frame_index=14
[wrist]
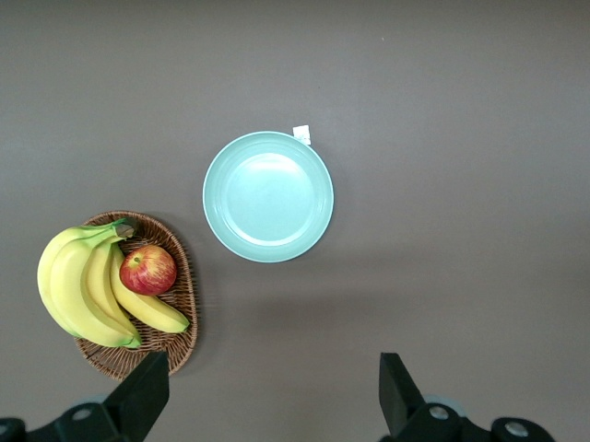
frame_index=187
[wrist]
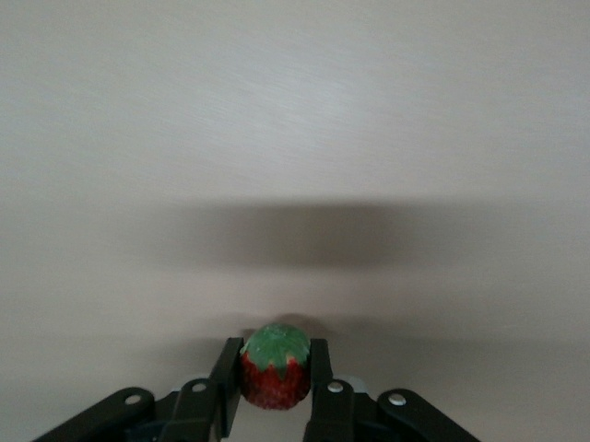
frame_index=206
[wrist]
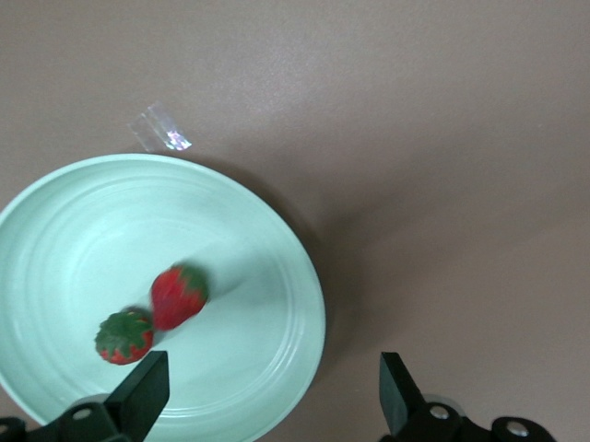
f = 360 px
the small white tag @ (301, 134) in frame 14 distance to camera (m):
0.550
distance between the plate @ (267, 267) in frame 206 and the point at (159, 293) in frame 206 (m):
0.065
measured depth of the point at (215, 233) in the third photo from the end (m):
0.549
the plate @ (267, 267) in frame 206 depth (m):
0.217
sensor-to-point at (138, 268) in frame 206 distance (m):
0.217
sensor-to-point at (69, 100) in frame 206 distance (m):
0.198
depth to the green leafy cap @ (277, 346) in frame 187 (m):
0.136
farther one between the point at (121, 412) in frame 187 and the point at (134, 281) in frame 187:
point at (134, 281) in frame 187
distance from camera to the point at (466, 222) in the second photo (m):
0.155
